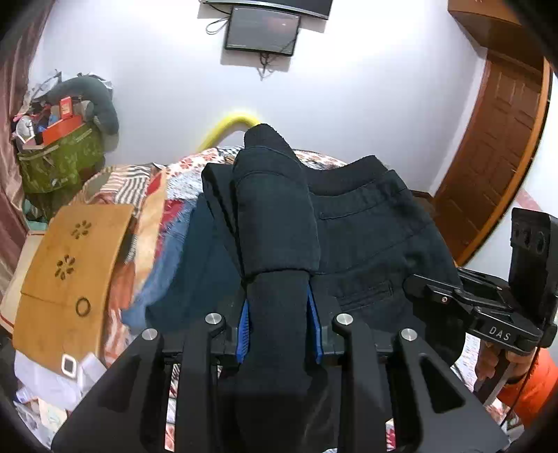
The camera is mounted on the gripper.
[request] Find the depth of the black pants at <366, 237>.
A. 8.6 centimeters B. 72.9 centimeters C. 17.6 centimeters D. 35.8 centimeters
[reply] C. 17.6 centimeters
[request] Find the depth of the bed at <174, 174>.
A. 57.1 centimeters B. 110.5 centimeters
[reply] A. 57.1 centimeters
[request] Find the depth of the spot at <150, 159>.
A. 940.1 centimeters B. 247.7 centimeters C. 482.6 centimeters D. 127.1 centimeters
[reply] D. 127.1 centimeters
[request] Find the depth of the spot at <156, 284>.
A. 32.8 centimeters B. 7.2 centimeters C. 3.4 centimeters D. 15.3 centimeters
[reply] A. 32.8 centimeters
[request] Find the depth of the spot at <312, 302>.
A. 14.2 centimeters B. 8.9 centimeters C. 22.8 centimeters D. 36.5 centimeters
[reply] B. 8.9 centimeters
[request] Find the depth of the spot at <138, 215>.
A. 26.9 centimeters B. 53.5 centimeters C. 106.3 centimeters D. 13.5 centimeters
[reply] B. 53.5 centimeters
